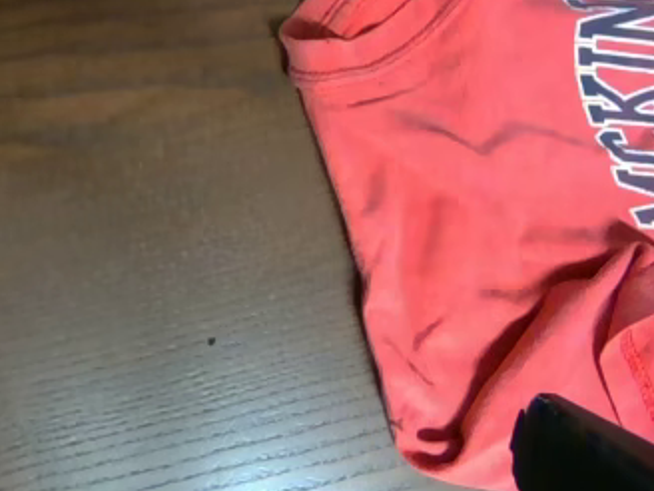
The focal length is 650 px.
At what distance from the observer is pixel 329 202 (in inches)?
11.07

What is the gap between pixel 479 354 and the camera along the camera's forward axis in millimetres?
298

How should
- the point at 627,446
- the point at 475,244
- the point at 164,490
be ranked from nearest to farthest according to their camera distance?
the point at 627,446 < the point at 164,490 < the point at 475,244

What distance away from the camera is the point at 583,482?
89 mm

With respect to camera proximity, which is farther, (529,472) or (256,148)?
(256,148)

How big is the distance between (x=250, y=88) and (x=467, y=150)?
0.098 metres

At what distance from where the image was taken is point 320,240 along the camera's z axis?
0.281m

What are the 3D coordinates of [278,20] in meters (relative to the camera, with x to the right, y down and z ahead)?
(-0.021, -0.095, 0.269)

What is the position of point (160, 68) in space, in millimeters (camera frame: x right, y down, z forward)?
(-68, -73, 256)

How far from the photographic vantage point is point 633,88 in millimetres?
315

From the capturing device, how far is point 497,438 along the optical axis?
0.294 meters

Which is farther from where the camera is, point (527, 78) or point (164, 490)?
point (527, 78)

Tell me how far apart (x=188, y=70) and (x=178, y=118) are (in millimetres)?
20

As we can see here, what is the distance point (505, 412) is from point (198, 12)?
0.691 feet

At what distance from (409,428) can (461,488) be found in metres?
0.042

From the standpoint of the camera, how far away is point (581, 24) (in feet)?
0.999

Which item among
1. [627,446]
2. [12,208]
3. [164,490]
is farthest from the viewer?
[164,490]

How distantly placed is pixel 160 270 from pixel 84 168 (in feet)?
0.170

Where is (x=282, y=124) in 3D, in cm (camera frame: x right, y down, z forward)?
(-1.9, -5.1, 27.2)

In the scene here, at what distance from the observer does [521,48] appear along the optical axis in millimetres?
297

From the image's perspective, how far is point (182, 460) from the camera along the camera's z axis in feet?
0.881

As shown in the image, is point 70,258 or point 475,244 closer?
point 70,258
